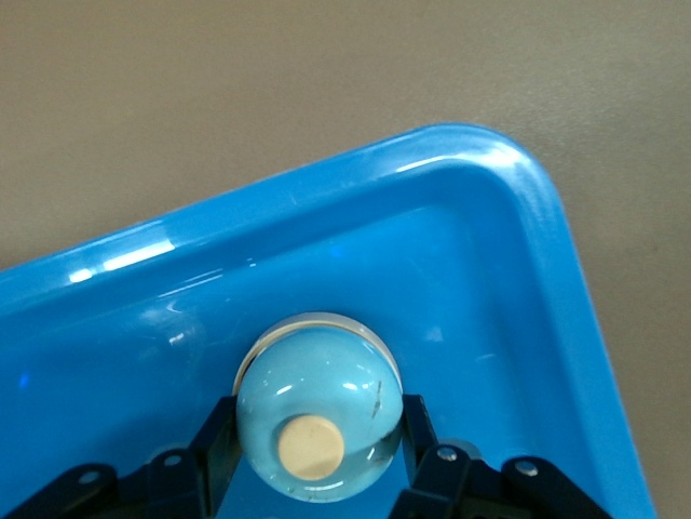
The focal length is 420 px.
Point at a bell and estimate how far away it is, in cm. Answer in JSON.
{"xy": [317, 417], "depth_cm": 12.2}
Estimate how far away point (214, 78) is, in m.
0.165
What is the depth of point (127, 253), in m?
0.137
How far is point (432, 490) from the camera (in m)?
0.096
